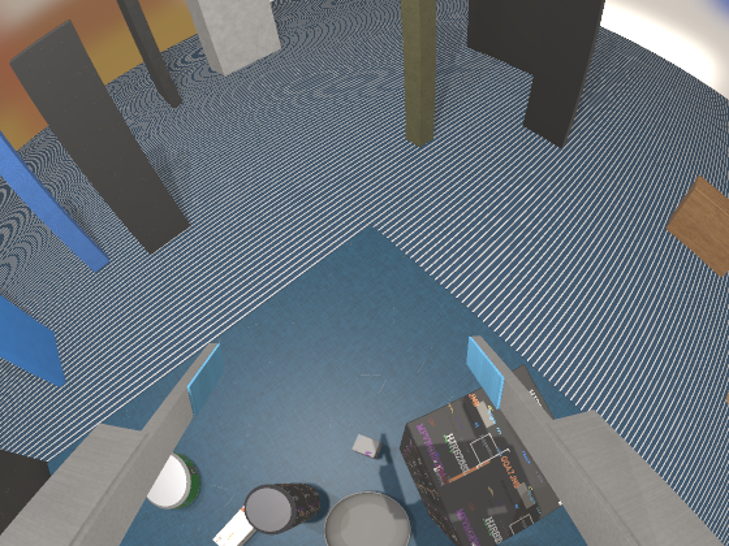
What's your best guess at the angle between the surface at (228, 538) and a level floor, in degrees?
0°
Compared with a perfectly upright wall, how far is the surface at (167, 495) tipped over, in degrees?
90°
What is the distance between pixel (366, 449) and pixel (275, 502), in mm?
123 millimetres
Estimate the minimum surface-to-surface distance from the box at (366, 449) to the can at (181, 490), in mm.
222 millimetres
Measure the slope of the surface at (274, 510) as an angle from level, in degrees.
0°
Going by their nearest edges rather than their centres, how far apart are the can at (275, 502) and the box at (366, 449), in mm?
73 millimetres
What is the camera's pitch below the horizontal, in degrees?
59°
